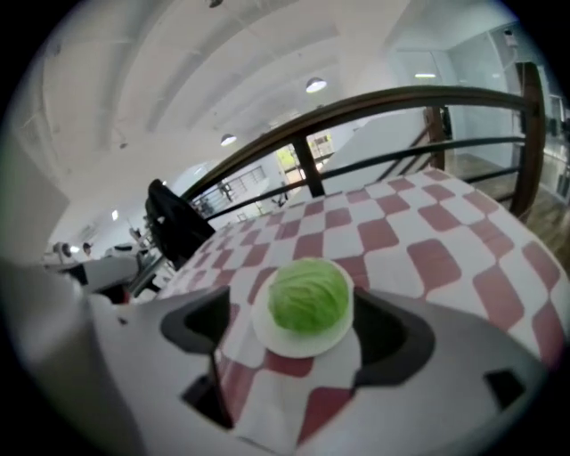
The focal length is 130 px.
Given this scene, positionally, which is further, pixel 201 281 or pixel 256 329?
pixel 201 281

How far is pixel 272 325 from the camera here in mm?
155

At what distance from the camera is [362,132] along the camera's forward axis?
4.580ft

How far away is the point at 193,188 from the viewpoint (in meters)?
0.69

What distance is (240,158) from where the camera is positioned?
52.9cm

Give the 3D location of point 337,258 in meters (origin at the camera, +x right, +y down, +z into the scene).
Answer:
(0.084, 0.059, 0.215)

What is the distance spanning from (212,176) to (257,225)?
1.297ft

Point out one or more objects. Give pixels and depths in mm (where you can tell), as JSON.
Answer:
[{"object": "small white dish", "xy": [268, 334], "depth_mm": 146}, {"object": "dark curved railing", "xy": [374, 108]}]

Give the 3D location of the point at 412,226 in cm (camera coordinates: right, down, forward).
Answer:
(22.3, 0.5, 18.9)

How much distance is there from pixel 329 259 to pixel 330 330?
117 millimetres

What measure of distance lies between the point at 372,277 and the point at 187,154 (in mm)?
5612

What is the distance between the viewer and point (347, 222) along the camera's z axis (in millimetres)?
284

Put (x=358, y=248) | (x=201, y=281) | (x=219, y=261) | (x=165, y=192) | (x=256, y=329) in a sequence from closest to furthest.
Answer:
(x=256, y=329) < (x=358, y=248) < (x=201, y=281) < (x=219, y=261) < (x=165, y=192)

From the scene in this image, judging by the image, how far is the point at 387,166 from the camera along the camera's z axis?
1.51 m

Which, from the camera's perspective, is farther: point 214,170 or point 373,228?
point 214,170

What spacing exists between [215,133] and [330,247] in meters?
6.17

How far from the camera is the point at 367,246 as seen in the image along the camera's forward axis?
208 millimetres

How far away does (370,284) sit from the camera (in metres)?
0.15
